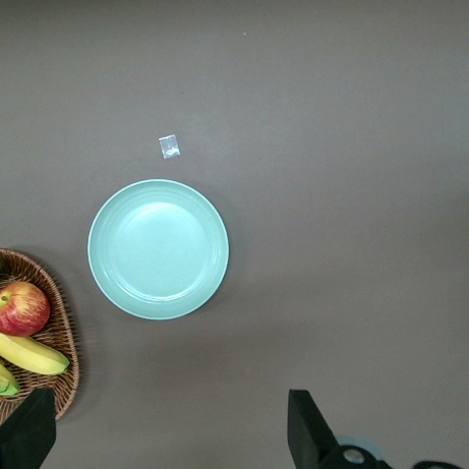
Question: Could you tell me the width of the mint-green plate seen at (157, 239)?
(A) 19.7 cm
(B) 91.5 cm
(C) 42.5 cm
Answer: (A) 19.7 cm

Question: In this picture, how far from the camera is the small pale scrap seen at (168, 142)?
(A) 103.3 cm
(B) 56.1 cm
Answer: (B) 56.1 cm

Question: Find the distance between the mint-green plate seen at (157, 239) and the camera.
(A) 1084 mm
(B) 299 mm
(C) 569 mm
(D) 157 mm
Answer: (C) 569 mm

